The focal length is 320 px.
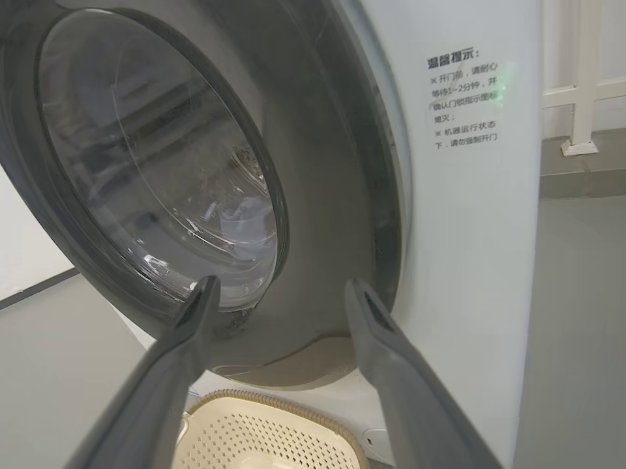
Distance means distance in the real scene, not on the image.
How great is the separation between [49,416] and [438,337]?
90.3cm

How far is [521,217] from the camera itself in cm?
17.4

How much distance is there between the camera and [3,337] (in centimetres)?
104.7

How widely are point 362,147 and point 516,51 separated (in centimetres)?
7.2

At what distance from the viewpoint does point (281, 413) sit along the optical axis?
1.286 ft

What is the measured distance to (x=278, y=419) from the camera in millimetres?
400

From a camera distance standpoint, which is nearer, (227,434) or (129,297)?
(129,297)

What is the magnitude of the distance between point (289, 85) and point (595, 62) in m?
0.929

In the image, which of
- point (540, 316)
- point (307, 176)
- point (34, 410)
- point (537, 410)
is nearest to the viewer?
point (307, 176)

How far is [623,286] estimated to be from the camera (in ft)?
1.946

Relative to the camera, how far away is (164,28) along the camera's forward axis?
0.501 ft

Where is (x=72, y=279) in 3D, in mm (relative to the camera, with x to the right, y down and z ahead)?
(-1146, 215, 1372)

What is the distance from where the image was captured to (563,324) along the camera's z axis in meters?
0.557

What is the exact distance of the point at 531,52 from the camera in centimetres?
13.9

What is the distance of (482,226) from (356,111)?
96 mm

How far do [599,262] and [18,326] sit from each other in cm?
179.3

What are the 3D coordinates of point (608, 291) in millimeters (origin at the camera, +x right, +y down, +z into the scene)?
(509, 99, 593)

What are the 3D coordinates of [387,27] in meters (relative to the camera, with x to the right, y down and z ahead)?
(0.034, -0.095, 0.148)

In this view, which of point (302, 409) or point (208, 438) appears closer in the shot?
point (302, 409)

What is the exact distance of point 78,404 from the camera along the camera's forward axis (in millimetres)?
676

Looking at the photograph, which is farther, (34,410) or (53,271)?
(53,271)

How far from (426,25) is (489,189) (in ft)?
0.273

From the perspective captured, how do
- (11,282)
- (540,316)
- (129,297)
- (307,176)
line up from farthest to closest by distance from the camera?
1. (11,282)
2. (540,316)
3. (129,297)
4. (307,176)
